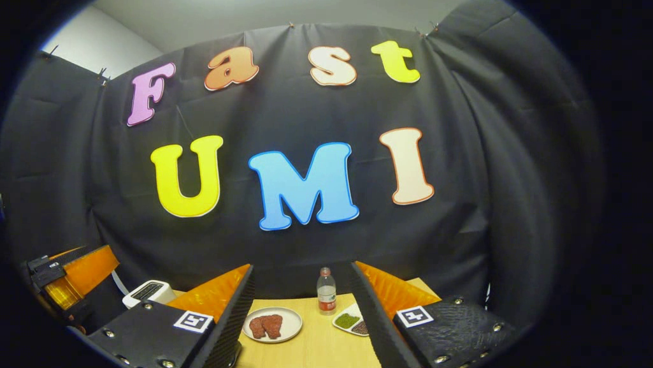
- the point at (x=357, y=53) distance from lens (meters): 0.672
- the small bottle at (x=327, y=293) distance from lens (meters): 0.556
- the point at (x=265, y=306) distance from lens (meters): 0.631
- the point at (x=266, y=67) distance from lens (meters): 0.635
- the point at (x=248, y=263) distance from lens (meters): 0.662
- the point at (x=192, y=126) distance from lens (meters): 0.604
